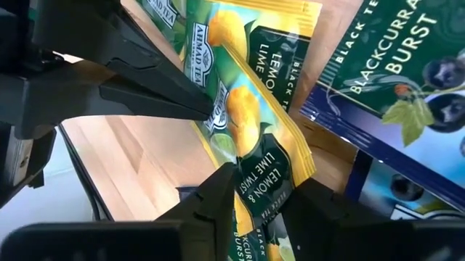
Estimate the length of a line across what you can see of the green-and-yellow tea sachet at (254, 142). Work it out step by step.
Physical size: about 7.9 cm
Edges: (217, 46), (279, 207)
Size in the image = sqrt((279 - 217)^2 + (207 - 46)^2) = 173 px
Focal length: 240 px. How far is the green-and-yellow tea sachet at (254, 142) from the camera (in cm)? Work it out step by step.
Depth = focal length * physical size / size in the image = 240 * 7.9 / 173 = 11.0 cm
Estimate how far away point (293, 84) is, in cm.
9.5
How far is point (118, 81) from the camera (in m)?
0.109
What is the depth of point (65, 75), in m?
0.099
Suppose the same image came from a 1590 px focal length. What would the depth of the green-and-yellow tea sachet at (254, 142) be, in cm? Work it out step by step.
Depth = focal length * physical size / size in the image = 1590 * 7.9 / 173 = 72.6 cm
